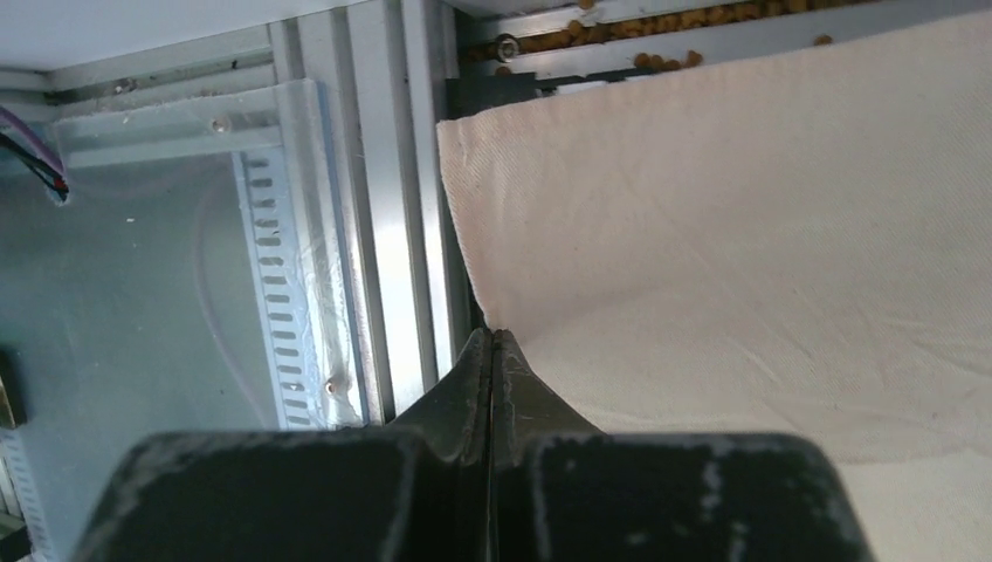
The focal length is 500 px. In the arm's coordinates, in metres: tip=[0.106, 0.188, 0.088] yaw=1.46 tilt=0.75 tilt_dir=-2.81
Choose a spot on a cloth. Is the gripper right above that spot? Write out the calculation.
Cloth: pixel (724, 223)
Going straight down, the gripper lands at: (563, 286)
Error right in the image ≈ 0.063 m
Error up in the image ≈ 0.030 m
Image right, in the arm's axes = (cos(yaw), sin(yaw)) = (cos(1.46), sin(1.46)) = (0.111, 0.994)
Image up, in the arm's axes = (-sin(yaw), cos(yaw)) = (-0.994, 0.111)
Move = error right × image right + error up × image up = 0.063 × (0.111, 0.994) + 0.030 × (-0.994, 0.111) = (-0.023, 0.066) m
Target = tip + move = (0.106, 0.188) + (-0.023, 0.066) = (0.083, 0.254) m
Distance to move = √((-0.023)² + 0.066²) = 0.070 m
Lined up (within 0.02 m)? 0.070 ≥ 0.02, so no
